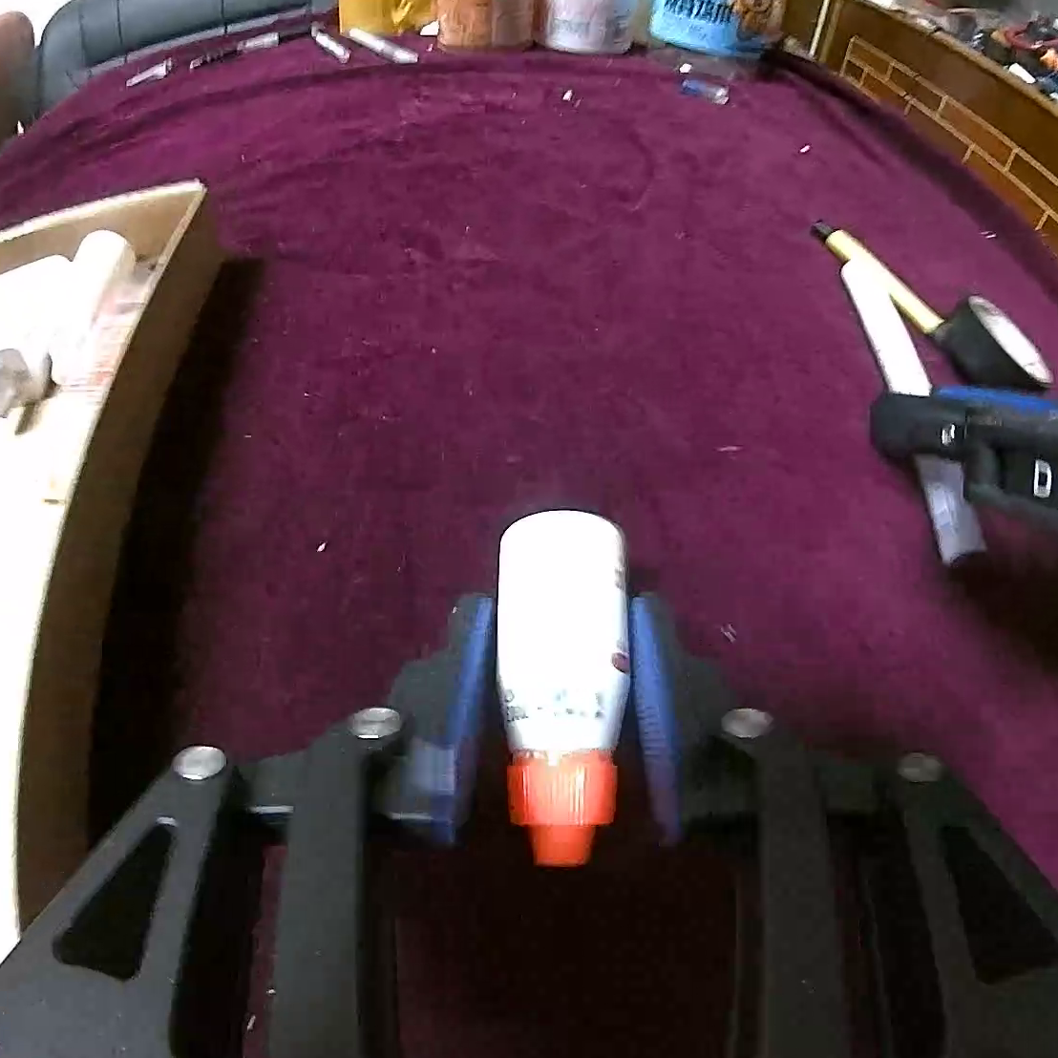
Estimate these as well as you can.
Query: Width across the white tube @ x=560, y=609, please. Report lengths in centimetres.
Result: 2.4 cm
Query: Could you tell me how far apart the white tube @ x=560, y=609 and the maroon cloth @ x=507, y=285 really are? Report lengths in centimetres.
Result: 12.8 cm
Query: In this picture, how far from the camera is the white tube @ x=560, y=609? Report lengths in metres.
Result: 0.106 m
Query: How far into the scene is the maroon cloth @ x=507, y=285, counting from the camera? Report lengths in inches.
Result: 7.8 in
